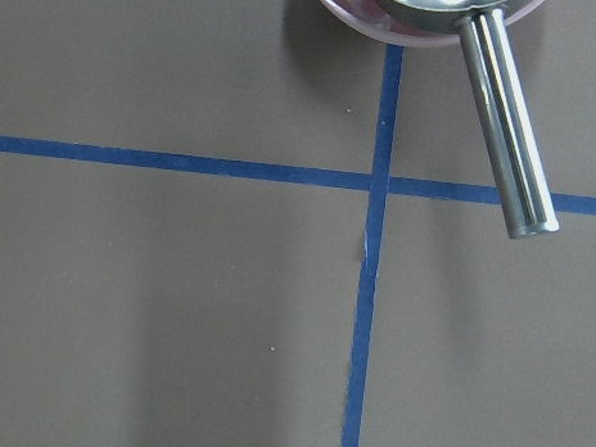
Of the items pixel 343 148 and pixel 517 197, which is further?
pixel 343 148

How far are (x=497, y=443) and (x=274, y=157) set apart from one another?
0.686 ft

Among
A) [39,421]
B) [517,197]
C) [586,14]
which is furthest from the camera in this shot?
[39,421]

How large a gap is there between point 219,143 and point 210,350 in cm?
12.5

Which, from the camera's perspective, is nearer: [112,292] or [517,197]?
[517,197]

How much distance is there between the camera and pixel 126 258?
361 mm

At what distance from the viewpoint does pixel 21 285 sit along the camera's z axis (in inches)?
14.41

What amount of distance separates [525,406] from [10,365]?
30.9cm

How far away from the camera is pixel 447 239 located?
1.143 feet

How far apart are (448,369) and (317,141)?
15.2cm

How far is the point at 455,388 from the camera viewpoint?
1.146 ft

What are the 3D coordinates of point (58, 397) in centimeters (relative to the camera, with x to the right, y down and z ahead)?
(-14.7, 10.7, 36.5)

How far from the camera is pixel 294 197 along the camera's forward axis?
0.354 metres

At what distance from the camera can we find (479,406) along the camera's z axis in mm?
348

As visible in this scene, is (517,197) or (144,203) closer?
(517,197)

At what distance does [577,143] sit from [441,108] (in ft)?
0.259

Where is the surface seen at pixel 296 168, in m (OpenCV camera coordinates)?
(-0.001, -0.033, 0.354)

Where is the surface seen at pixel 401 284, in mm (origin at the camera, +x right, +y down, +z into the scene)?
(60, 35, 351)

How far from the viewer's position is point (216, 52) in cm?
35.6

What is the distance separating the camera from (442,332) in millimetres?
349

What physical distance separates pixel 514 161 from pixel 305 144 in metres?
0.143

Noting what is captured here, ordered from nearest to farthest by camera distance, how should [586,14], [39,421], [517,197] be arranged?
[517,197] < [586,14] < [39,421]

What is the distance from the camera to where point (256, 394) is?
1.171 feet
